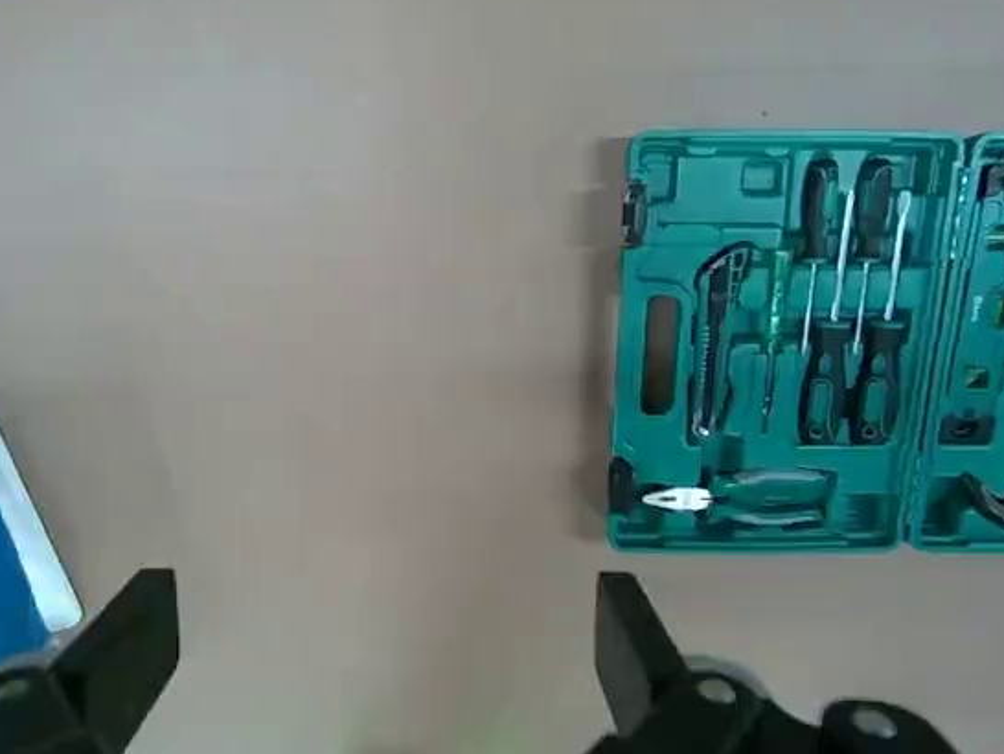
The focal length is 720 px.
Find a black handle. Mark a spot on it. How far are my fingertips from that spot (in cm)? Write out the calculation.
Where the fingertips would meet: at (392, 583), depth ≈ 15.6 cm
Black handle: at (824, 383), depth ≈ 58.7 cm
Ahead = object depth - fingertip depth = 58.7 - 15.6 = 43.1 cm
Right of the fingertips ≈ 33.5 cm
Down from the fingertips ≈ -2.5 cm
Total distance = √(ahead² + right² + down²) = √(43.1² + 33.5² + (-2.5)²) = 54.6 cm
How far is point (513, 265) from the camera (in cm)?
59.9
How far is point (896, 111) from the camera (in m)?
0.563
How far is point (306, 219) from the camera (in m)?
0.593
